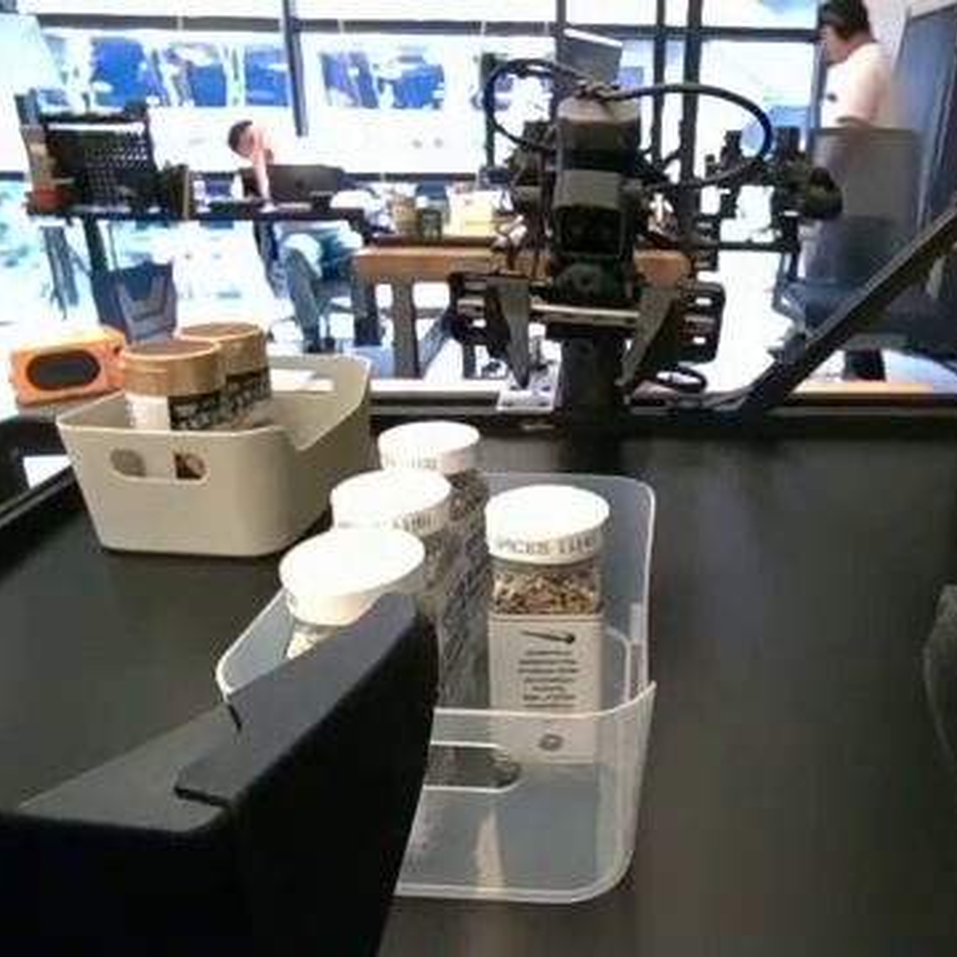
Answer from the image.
[request] if the hand moves 0.1 m straight ahead, does it still fall short of the white round lid at pixel (543, 517)
(Y/N)
[reply] Y
[request] Find the left/right offset of the white round lid at pixel (543, 517) relative to the tips of the gripper. No need to be exact.
[reply] left by 0.03 m
